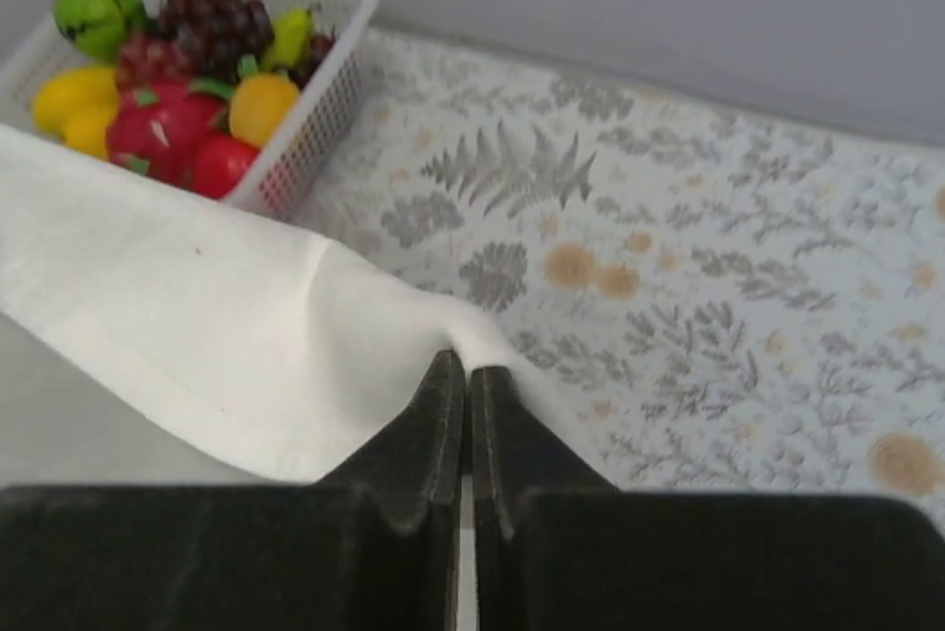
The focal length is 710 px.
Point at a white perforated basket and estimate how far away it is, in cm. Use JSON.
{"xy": [327, 90], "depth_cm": 59.7}
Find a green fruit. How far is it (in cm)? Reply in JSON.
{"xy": [96, 8], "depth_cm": 65.7}
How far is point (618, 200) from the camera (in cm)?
57.8
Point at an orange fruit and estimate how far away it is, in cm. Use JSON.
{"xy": [259, 110], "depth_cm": 56.9}
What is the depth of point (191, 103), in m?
0.597
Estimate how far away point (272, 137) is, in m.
0.552
